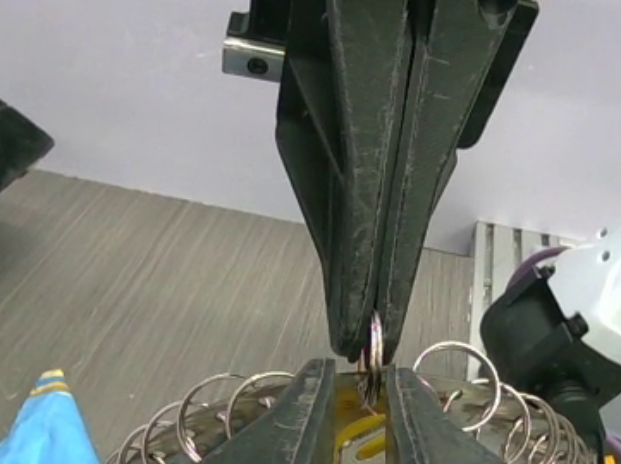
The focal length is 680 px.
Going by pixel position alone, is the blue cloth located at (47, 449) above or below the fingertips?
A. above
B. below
B
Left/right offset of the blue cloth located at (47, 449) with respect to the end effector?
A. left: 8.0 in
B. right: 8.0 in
A
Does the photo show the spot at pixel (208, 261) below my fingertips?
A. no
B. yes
A
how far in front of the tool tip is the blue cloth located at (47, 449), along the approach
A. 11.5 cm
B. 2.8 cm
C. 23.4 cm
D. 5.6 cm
A
